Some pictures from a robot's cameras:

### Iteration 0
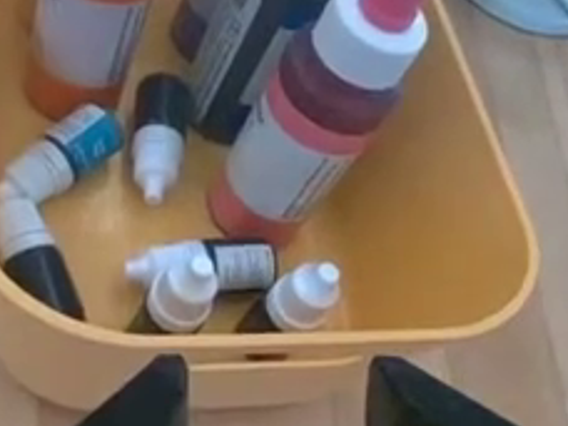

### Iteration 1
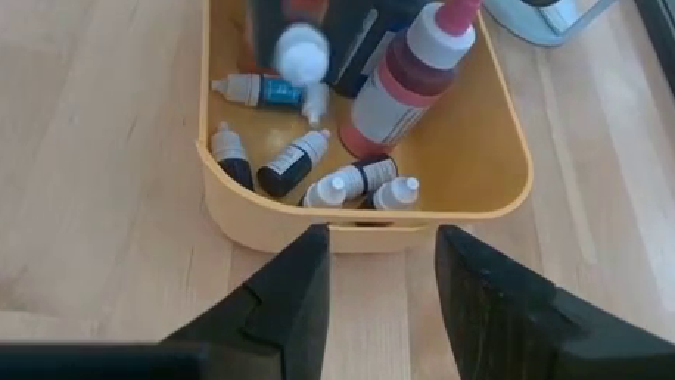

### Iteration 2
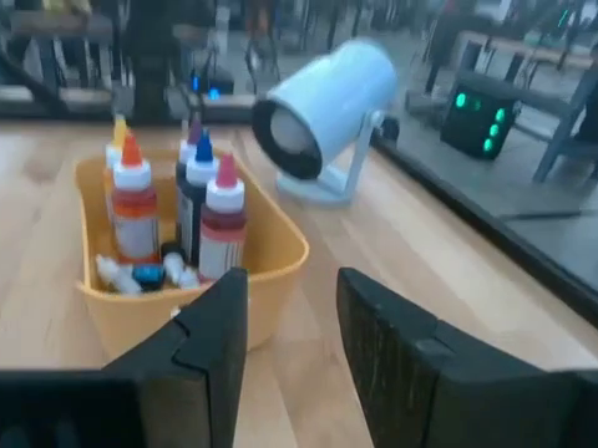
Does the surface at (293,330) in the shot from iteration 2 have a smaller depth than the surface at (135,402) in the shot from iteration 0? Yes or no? no
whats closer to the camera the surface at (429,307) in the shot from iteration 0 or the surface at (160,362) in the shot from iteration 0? surface at (160,362) in the shot from iteration 0
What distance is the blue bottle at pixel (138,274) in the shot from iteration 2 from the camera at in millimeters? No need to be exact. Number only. 315
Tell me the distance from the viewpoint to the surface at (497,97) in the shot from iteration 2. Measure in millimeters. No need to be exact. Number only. 3425
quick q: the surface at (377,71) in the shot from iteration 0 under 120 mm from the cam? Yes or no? no
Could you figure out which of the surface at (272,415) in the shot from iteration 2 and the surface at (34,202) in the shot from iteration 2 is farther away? surface at (34,202) in the shot from iteration 2
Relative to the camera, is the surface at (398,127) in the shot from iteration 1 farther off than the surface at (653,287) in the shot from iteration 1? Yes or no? no
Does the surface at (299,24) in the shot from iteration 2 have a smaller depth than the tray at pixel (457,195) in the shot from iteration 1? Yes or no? no
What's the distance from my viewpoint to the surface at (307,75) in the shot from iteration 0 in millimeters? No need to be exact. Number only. 227
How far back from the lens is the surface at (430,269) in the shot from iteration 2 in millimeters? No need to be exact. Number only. 420
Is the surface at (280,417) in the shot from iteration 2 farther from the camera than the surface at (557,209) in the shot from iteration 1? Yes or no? no
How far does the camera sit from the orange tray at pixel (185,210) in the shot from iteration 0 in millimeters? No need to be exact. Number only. 282
